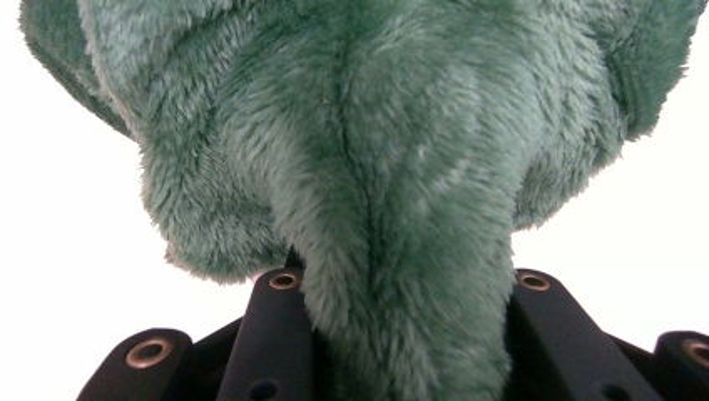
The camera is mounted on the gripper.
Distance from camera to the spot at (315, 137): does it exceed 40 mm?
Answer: yes
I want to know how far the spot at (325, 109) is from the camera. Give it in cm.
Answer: Estimated at 7.8 cm.
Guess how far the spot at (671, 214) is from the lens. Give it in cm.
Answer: Maybe 16.5 cm.
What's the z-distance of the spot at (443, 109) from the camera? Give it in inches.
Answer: Maybe 2.8 in.
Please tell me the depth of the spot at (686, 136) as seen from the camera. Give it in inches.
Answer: Depth: 6.5 in.
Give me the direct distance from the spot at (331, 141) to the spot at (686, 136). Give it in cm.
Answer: About 18.2 cm.
